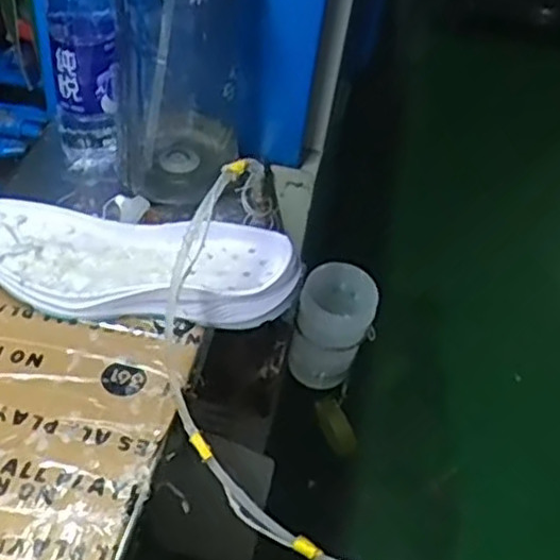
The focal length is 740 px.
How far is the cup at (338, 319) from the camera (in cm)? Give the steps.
Endpoints: (346, 263), (321, 391)
Actual size ≈ 13.5 cm
Size in the image = √((346 - 321)² + (391 - 263)²) = 130 px
Depth = focal length × actual size / size in the image = 740 × 13.5 / 130 = 76.8 cm
